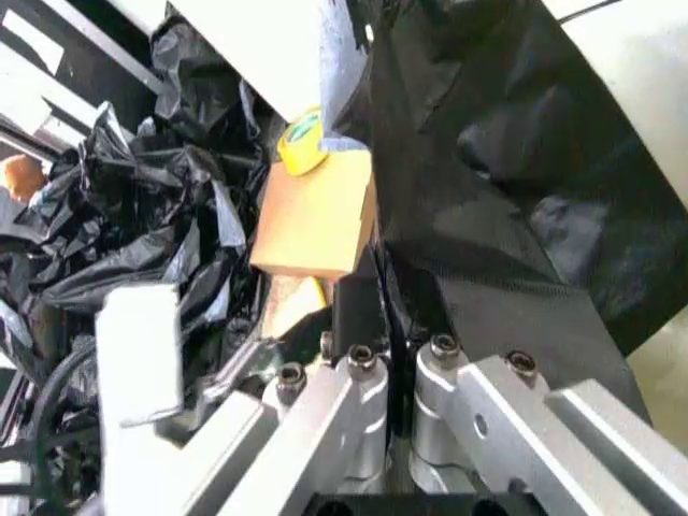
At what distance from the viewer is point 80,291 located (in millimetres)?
721

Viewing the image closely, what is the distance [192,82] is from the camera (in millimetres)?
814

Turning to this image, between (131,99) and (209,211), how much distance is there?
1.424 feet

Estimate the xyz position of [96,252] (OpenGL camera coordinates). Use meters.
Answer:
(-0.531, 0.015, -0.754)

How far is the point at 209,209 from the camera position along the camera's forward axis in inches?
28.96

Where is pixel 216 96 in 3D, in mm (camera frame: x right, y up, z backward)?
(-293, 295, -829)

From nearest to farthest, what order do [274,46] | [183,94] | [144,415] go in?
[144,415] < [274,46] < [183,94]

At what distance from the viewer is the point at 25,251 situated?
0.745 m

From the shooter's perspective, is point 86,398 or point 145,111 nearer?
point 86,398

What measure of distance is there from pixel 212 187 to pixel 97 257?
0.959 feet

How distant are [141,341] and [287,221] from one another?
1.820 feet

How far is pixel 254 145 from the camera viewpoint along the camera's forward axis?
89.3cm

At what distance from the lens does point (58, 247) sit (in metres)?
0.753

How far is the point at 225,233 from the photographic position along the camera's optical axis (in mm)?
722

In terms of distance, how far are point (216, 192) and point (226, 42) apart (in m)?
0.216

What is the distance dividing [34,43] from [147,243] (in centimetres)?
45.6

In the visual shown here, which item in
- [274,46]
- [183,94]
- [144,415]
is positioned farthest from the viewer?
[183,94]

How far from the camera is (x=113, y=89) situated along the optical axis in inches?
35.71

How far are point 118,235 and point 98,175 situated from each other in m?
0.119

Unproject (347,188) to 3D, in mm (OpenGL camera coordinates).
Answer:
(15, 94, -606)

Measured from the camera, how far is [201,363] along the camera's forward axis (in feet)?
2.561

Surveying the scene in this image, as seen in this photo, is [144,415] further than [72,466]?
No
